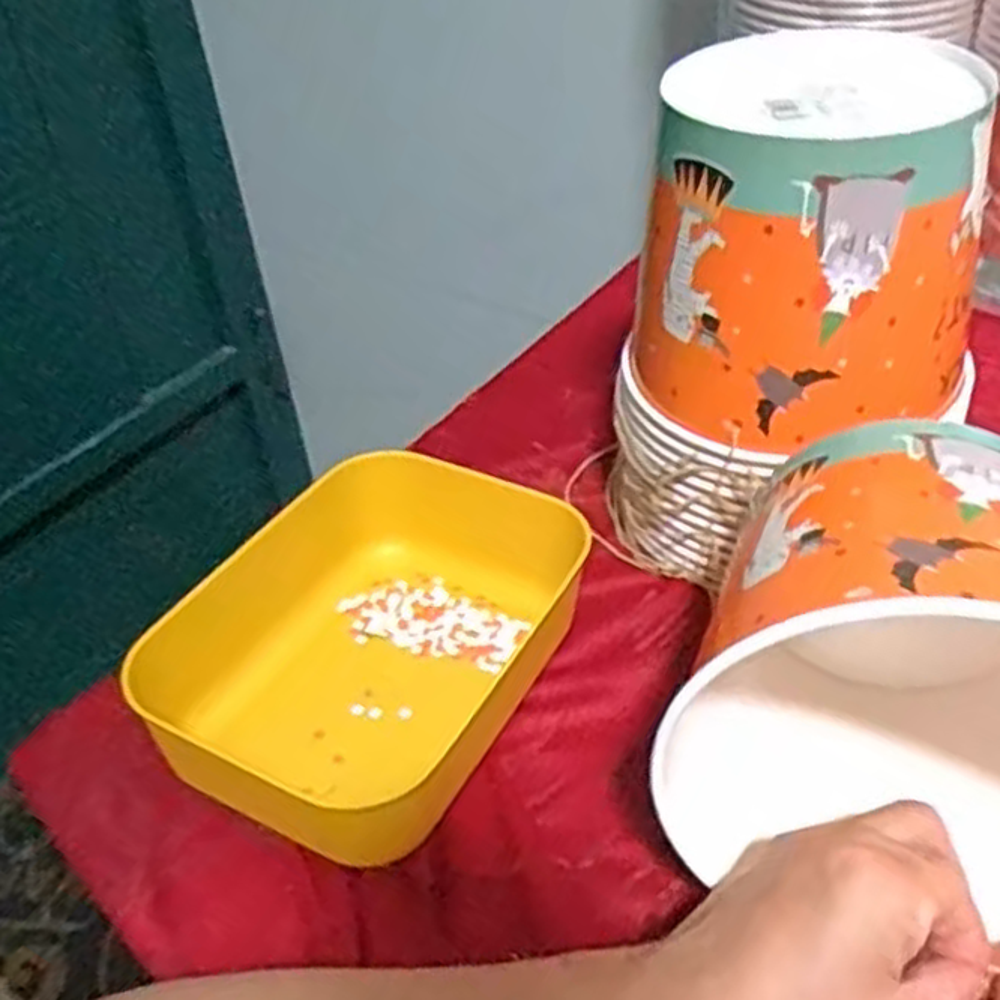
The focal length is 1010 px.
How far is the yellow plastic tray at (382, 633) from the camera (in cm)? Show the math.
Edges: (476, 471), (241, 814)
True size ≈ 19.1 cm
Size in the image = √((476 − 241)² + (814 − 471)²) = 416 px
Depth = focal length × true size ÷ size in the image = 1010 × 19.1 ÷ 416 = 46.4 cm
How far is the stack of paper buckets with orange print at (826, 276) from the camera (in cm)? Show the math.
Edges: (755, 35), (708, 591)
True size ≈ 25.7 cm
Size in the image = √((755 − 708)² + (591 − 35)²) = 558 px
Depth = focal length × true size ÷ size in the image = 1010 × 25.7 ÷ 558 = 46.5 cm
